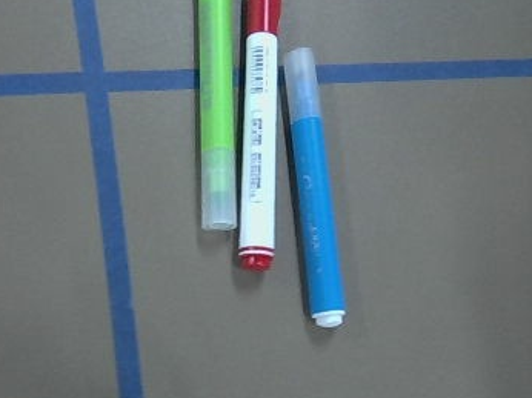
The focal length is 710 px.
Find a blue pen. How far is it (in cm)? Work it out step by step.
Location: (317, 223)
Edge pixels: (296, 50), (329, 326)
Size in the image = √((329 - 296)² + (326 - 50)²) = 278 px
Physical size ≈ 13.4 cm
Depth = focal length × physical size / size in the image = 710 × 13.4 / 278 = 34.2 cm
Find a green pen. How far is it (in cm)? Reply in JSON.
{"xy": [217, 157], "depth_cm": 32.1}
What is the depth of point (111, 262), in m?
0.310
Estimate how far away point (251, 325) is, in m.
0.320
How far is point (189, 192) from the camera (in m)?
0.326
